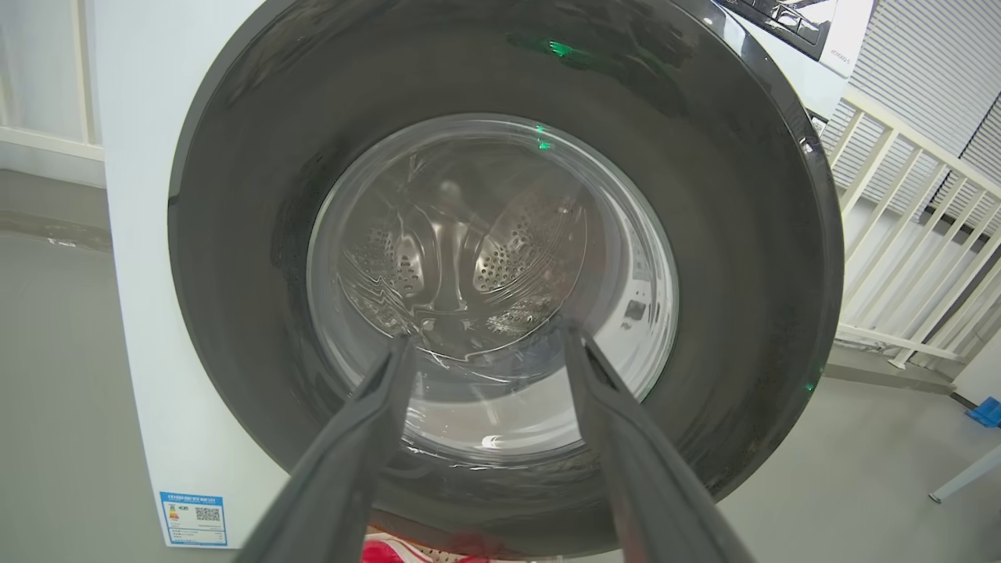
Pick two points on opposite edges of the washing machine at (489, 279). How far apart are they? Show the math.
Real size ~ 50.5 cm
Edges: (117, 279), (841, 279)
Size in the image = 841 - 117 = 724 px
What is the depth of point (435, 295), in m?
0.377
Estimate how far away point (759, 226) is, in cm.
23.7
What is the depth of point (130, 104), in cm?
23.0
